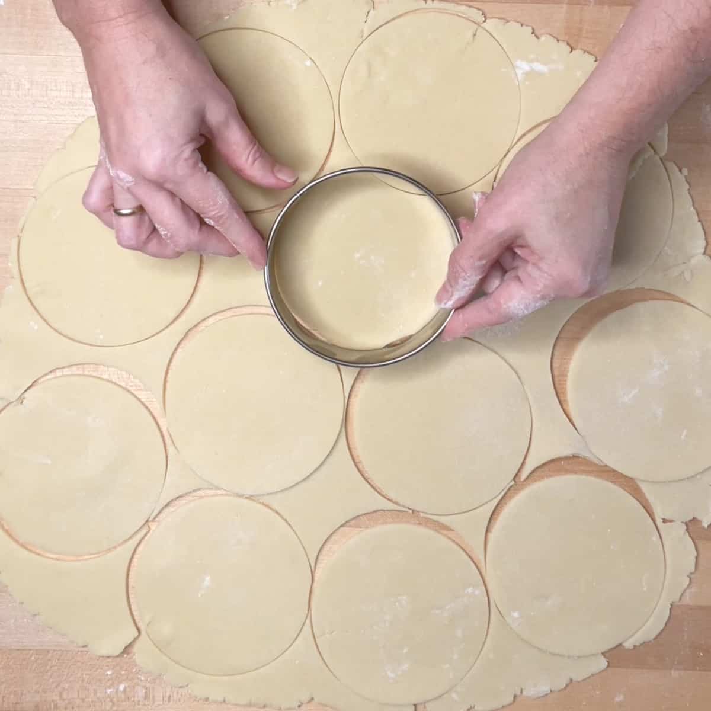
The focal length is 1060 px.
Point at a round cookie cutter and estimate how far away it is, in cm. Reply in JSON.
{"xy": [334, 349], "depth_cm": 62.8}
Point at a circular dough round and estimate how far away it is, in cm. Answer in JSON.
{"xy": [440, 428], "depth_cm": 64.5}
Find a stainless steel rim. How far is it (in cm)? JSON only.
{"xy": [271, 252], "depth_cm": 62.6}
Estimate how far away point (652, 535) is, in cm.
65.0
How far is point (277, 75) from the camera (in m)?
0.639
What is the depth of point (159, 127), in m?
0.574
